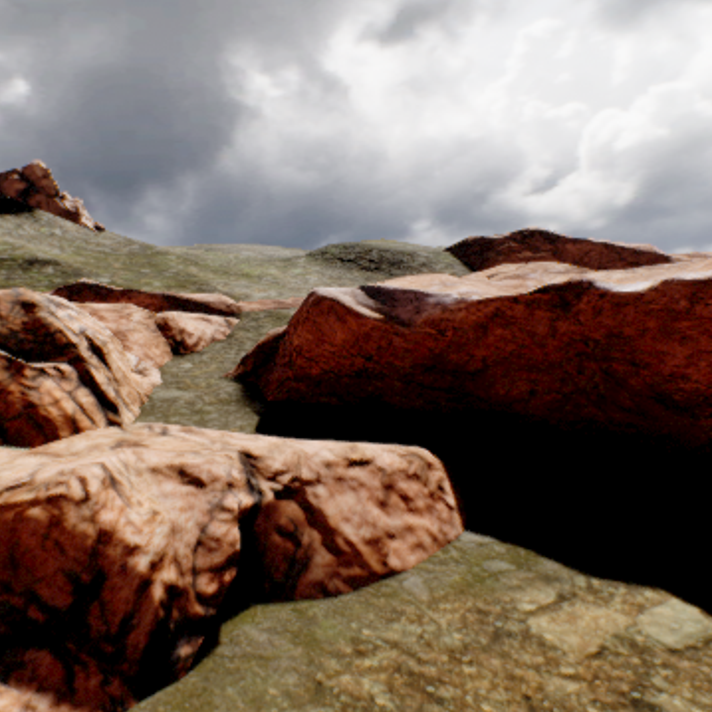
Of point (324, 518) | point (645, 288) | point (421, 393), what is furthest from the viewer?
point (421, 393)

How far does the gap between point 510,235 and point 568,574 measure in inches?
2359

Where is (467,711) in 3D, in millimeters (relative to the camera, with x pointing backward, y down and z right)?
(-13372, 7054, 2142)

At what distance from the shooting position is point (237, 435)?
1948cm

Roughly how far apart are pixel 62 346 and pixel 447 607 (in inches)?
709

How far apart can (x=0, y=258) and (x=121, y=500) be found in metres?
51.4

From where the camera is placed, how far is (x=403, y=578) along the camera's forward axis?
17.7 meters

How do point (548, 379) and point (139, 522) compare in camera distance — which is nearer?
point (139, 522)

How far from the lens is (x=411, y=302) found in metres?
28.0

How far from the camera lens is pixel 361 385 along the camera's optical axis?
2968 centimetres

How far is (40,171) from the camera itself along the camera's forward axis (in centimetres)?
7447

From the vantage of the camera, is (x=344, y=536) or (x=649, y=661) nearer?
(x=649, y=661)

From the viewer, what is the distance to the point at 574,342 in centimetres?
2605

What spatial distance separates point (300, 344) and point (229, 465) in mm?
12953

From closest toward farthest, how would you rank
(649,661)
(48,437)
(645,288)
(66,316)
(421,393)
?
(649,661)
(48,437)
(645,288)
(66,316)
(421,393)

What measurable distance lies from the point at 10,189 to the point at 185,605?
3001 inches

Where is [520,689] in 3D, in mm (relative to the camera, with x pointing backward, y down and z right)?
(-14137, 6954, 3373)

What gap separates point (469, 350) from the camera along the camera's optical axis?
27.1 m

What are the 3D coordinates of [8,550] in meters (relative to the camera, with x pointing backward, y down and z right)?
(-12.57, 3.95, -7.11)

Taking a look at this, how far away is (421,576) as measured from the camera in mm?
17823

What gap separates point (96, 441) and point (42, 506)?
5292 mm

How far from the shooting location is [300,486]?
59.0 ft

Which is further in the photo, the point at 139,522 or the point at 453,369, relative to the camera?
the point at 453,369
